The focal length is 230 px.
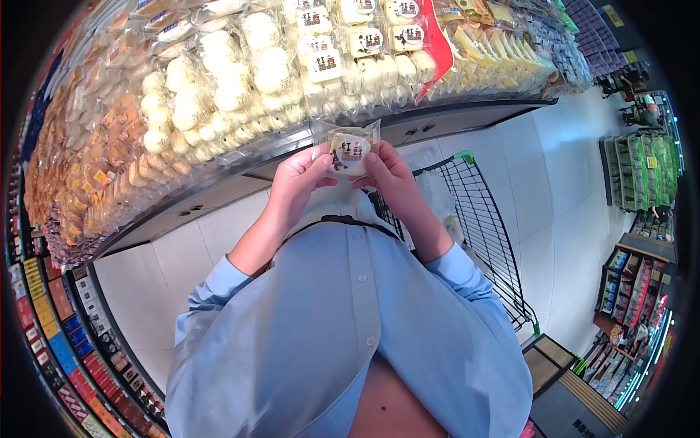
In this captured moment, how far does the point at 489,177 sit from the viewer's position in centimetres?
147.9

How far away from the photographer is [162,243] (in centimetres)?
143.3

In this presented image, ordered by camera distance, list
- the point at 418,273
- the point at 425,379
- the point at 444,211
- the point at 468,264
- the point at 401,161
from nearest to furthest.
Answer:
the point at 425,379 → the point at 418,273 → the point at 401,161 → the point at 468,264 → the point at 444,211

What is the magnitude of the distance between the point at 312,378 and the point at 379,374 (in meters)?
0.064

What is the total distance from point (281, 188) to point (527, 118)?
2276 mm

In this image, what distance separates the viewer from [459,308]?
0.257 meters

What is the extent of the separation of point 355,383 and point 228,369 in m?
0.127

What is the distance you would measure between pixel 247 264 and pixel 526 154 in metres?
2.144

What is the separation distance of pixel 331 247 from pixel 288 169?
5.17 inches

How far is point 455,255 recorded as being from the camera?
14.58 inches

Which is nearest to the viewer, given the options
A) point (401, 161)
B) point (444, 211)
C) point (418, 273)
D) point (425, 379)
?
point (425, 379)

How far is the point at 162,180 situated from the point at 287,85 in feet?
1.402

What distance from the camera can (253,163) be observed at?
0.679m

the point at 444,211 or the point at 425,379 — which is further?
the point at 444,211

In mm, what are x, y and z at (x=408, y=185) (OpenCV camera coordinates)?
(91, -63, 327)

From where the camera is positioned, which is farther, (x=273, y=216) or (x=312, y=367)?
(x=273, y=216)

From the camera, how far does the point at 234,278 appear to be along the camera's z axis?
1.033 feet

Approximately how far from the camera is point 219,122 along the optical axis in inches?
14.67

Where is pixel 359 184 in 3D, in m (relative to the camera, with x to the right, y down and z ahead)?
(0.019, -0.075, 0.386)

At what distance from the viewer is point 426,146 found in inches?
54.04

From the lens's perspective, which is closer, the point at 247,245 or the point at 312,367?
the point at 312,367

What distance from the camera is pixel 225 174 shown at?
2.283ft

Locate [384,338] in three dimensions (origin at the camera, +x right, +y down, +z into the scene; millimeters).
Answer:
(36, 111, 203)
